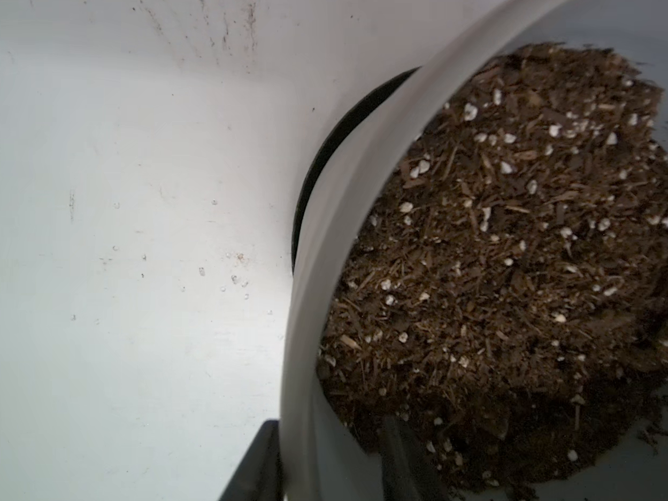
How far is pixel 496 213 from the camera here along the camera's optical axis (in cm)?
15.1

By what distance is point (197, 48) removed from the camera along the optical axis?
0.216 metres

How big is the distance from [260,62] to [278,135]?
4.3 cm

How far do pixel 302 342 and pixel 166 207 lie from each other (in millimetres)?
196

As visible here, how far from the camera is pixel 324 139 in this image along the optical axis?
0.233 m

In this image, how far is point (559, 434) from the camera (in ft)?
0.579

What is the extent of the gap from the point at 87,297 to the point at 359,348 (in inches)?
7.48

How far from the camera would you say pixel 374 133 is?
2.69 inches

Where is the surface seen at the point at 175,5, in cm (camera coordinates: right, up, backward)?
(-9.5, 13.8, -21.1)

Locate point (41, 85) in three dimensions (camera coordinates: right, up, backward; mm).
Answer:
(-175, 93, -213)

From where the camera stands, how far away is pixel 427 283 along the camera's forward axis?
15.8 centimetres

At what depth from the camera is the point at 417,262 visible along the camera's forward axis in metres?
0.156

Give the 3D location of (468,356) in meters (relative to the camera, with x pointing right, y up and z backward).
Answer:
(0.062, -0.045, -0.168)

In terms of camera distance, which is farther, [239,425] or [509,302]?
[239,425]

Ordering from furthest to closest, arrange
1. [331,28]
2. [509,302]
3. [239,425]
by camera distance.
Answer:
[239,425], [331,28], [509,302]

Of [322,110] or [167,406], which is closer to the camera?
[322,110]

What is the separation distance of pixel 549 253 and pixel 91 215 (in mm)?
260

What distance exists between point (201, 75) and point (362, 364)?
186 mm

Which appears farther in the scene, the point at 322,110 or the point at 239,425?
the point at 239,425

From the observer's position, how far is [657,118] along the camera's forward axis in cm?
14.1

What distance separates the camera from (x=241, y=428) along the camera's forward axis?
0.270 metres

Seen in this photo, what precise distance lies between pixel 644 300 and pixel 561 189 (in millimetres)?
67

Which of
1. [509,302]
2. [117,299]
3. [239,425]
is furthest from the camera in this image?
[239,425]
